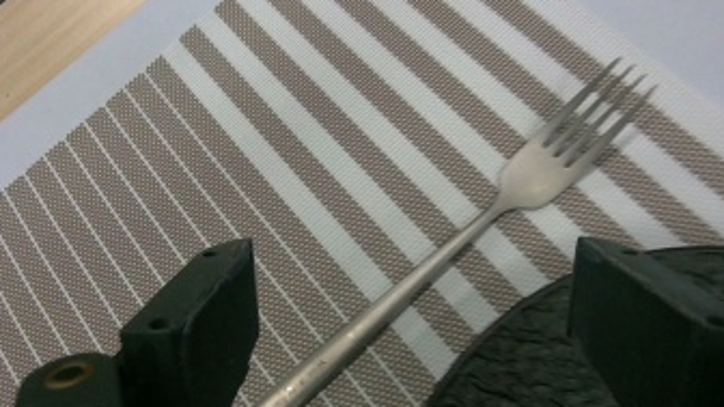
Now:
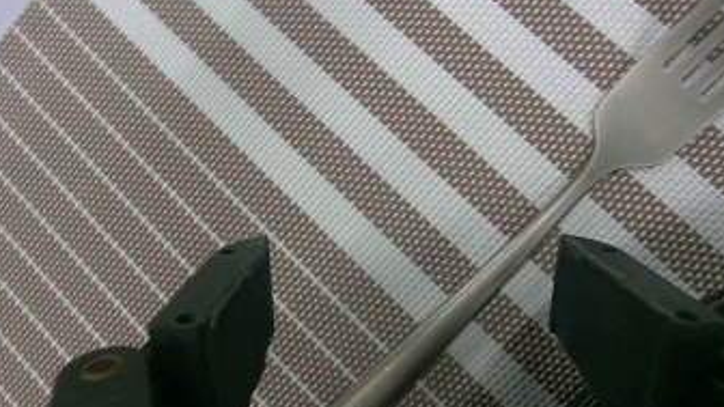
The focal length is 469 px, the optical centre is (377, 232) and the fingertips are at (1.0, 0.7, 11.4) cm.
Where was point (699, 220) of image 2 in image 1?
[566, 246]
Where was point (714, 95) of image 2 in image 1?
[573, 166]
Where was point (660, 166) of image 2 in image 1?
[541, 209]
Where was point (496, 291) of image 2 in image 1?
[427, 285]
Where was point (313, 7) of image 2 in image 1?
[318, 85]
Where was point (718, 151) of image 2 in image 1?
[578, 203]
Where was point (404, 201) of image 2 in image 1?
[368, 218]
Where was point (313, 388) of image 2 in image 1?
[292, 348]
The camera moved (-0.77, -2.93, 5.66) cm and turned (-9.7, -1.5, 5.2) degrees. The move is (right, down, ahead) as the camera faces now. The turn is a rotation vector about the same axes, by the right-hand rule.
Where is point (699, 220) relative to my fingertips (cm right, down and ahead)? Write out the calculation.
In image 1: (566, 246)
Lens distortion: small
Without the rotation = (566, 246) rotated by (9.7, 1.5, -5.2) degrees = (580, 148)
Disparity in x = 580 - 699 = -119 px
Pixels from centre = 580 - 377 = 203 px
Depth = (focal length · move right - pixels from centre · move ahead) / disparity = (469 · (-0.77) - 203 · 5.66) / (-119) = (-361.13 - 1148.98) / (-119) = -1510.11 / (-119) = 12.7 cm
Right of the camera = (x - centre x) · depth / focal length = (699 - 377) · 12.7 / 469 = 8.7 cm
Down from the camera = (y - centre y) · depth / focal length = (220 - 232) · 12.7 / 469 = -0.3 cm
From the fingertips = (right, down, depth) - fingertips = (8.7, -0.3, 12.7) - (1.0, 0.7, 11.4) = (7.7, -1.0, 1.3) cm
Is that point where the fingertips would close? no
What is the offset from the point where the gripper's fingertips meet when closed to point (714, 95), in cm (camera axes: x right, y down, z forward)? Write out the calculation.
In image 1: (573, 166)
Lens distortion: small
Without the rotation = (573, 166) rotated by (9.7, 1.5, -5.2) degrees = (586, 62)
Disparity in x = 586 - 714 = -128 px
Pixels from centre = 586 - 377 = 209 px
Depth = (focal length · move right - pixels from centre · move ahead) / disparity = (469 · (-0.77) - 209 · 5.66) / (-128) = (-361.13 - 1182.94) / (-128) = -1544.07 / (-128) = 12.1 cm
Right of the camera = (x - centre x) · depth / focal length = (714 - 377) · 12.1 / 469 = 8.7 cm
Down from the camera = (y - centre y) · depth / focal length = (95 - 232) · 12.1 / 469 = -3.5 cm
From the fingertips = (right, down, depth) - fingertips = (8.7, -3.5, 12.1) - (1.0, 0.7, 11.4) = (7.7, -4.2, 0.7) cm
Is that point where the fingertips would close? no
